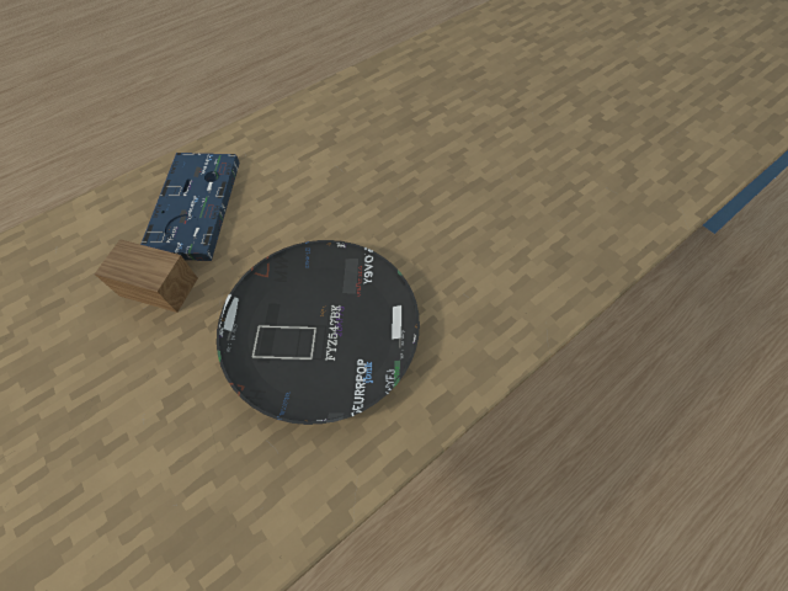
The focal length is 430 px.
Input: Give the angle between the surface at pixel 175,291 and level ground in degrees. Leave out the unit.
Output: 90
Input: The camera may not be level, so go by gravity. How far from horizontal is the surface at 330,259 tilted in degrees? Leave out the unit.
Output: 25
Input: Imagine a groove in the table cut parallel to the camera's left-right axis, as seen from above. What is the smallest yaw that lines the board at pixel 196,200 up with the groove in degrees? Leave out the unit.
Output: 88
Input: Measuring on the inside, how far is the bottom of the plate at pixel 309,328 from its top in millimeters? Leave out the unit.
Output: 16
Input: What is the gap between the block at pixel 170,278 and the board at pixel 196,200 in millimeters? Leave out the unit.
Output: 6
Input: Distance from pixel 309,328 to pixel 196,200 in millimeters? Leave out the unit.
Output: 221
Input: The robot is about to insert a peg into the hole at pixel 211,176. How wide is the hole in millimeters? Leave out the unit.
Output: 19
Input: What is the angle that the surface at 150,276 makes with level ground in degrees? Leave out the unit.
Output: 0
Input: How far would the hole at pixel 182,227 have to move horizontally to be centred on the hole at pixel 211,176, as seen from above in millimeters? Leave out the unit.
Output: 81
